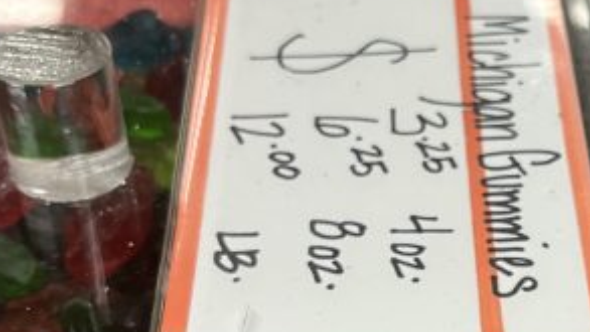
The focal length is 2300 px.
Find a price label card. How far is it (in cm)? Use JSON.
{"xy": [381, 178], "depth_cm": 47.4}
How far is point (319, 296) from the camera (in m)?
0.444
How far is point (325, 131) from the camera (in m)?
0.484
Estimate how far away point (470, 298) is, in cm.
44.7
